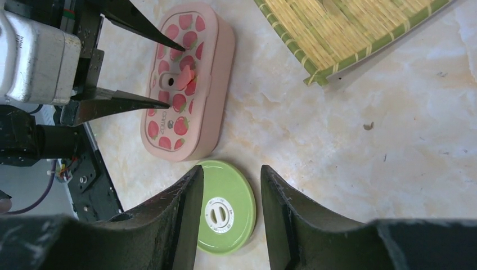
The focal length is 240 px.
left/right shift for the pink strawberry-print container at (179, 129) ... Left by 6.4 centimetres.
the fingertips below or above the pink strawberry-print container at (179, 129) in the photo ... Below.
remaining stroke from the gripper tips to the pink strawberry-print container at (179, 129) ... 10.8 centimetres.
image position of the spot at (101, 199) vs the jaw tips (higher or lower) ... Lower.
